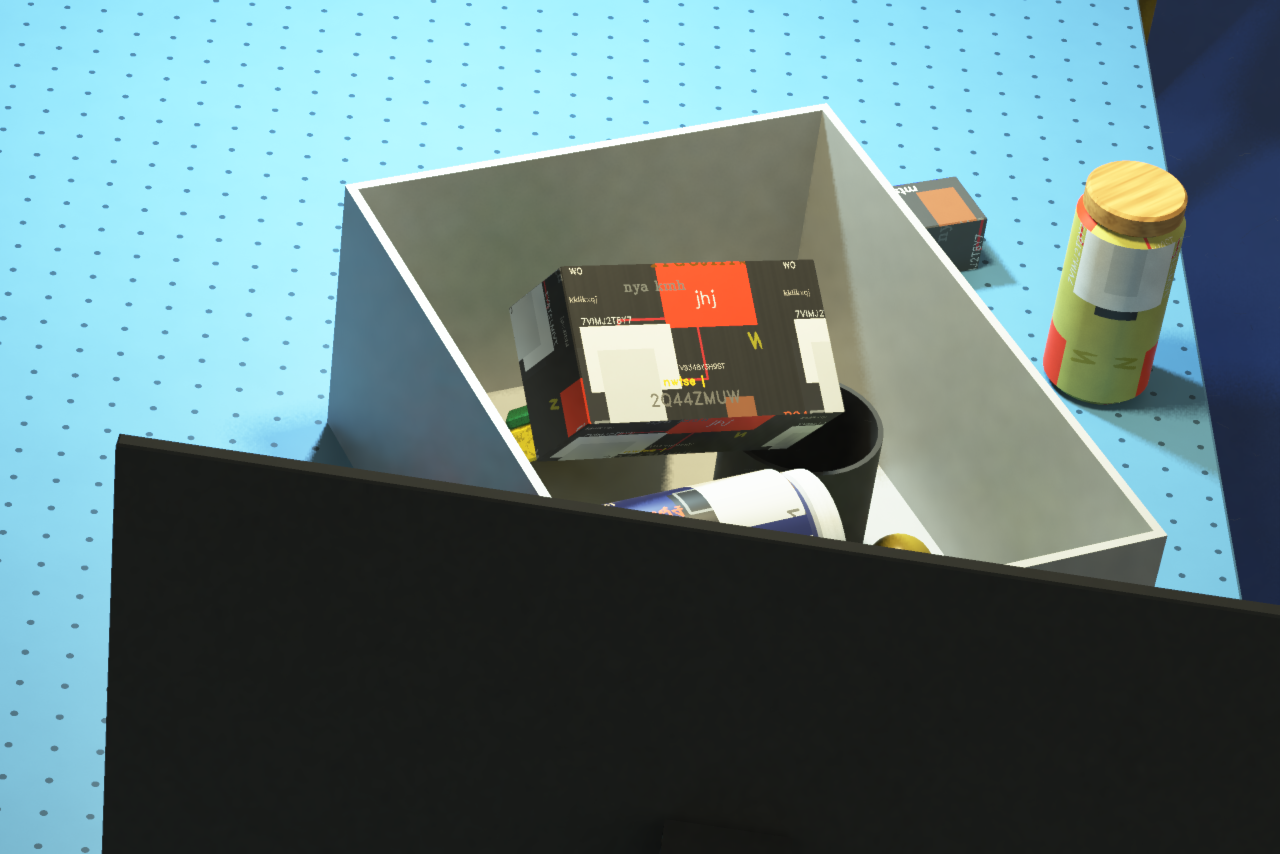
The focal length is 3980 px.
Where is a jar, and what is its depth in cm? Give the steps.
Position in the image: (1115, 282)
Endpoints: (1087, 401), (1143, 163)
Apparent size = sqrt((1143 - 1087)^2 + (401 - 163)^2) = 244 px
True size ≈ 14.9 cm
Distance from the camera = focal length * true size / apparent size = 3980 * 14.9 / 244 = 243.0 cm
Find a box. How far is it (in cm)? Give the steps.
Position in the image: (675, 358)
Endpoints: (519, 365), (831, 348)
Apparent size = sqrt((831 - 519)^2 + (365 - 348)^2) = 312 px
True size ≈ 16.8 cm
Distance from the camera = focal length * true size / apparent size = 3980 * 16.8 / 312 = 214.3 cm
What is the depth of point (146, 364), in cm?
233.6
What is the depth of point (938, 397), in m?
2.247
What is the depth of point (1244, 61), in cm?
387.2
